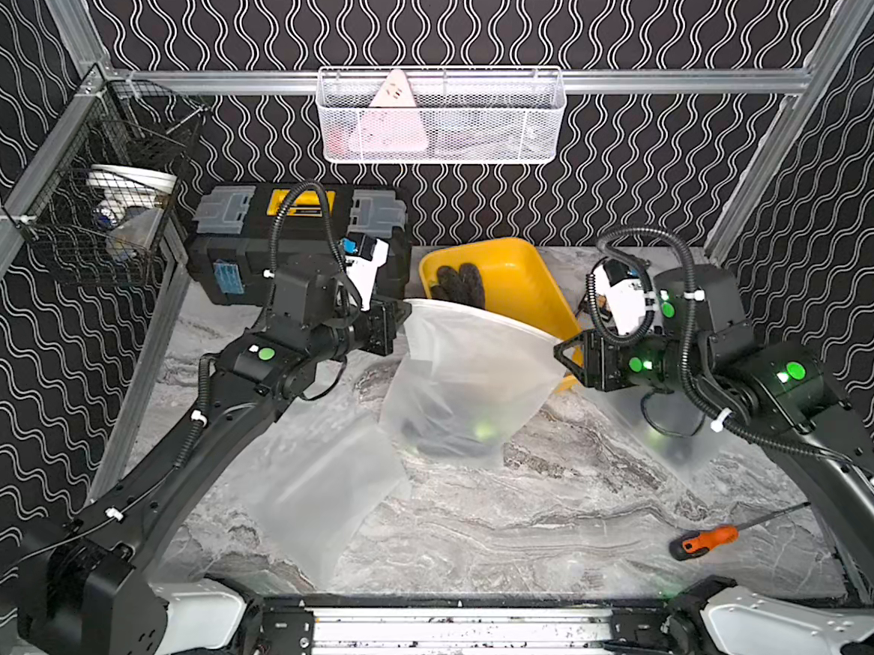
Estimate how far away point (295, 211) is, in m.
1.052
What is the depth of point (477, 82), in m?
0.930
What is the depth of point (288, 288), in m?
0.571
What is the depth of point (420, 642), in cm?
77.2
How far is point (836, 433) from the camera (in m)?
0.440
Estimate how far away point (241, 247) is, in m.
0.998
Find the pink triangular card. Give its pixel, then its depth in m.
(391, 123), 0.880 m
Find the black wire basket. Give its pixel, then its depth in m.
(106, 199), 0.882 m
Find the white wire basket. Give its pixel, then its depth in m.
(374, 114), 0.917 m
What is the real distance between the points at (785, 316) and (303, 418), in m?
0.892
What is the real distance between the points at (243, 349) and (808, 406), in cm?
50.8
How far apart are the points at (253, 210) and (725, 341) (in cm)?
82.6
